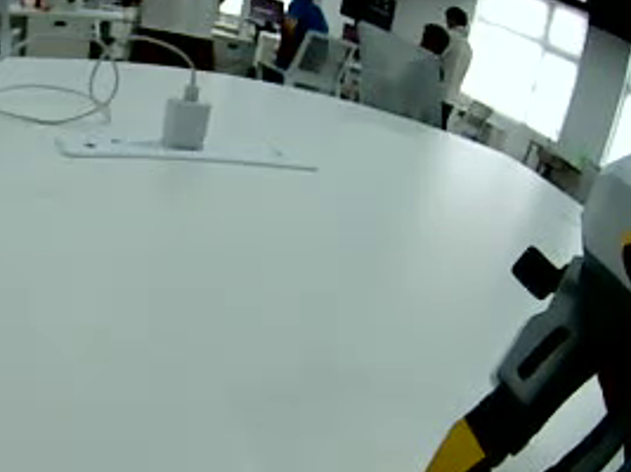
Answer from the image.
Query: Compare the depth of the spot at pixel (384, 71) and the spot at pixel (218, 397). Which is farther?
A. the spot at pixel (218, 397)
B. the spot at pixel (384, 71)
Result: B.
Query: Tell me if the spot at pixel (254, 17) is farther away than the spot at pixel (154, 27).
A. No
B. Yes
Result: B.
Query: How far is the spot at pixel (218, 397) from the spot at pixel (116, 116)?
A. 0.5 m
B. 0.7 m
Result: A.
Query: From the camera's point of view, which is nearer: the spot at pixel (116, 116) or the spot at pixel (464, 366)?
A. the spot at pixel (116, 116)
B. the spot at pixel (464, 366)
Result: B.
Query: Taking depth into account, what's the distance between the spot at pixel (473, 126) and the spot at pixel (384, 71)?
A. 12.0 m
B. 7.3 m
C. 19.7 m
D. 4.5 m
Result: D.
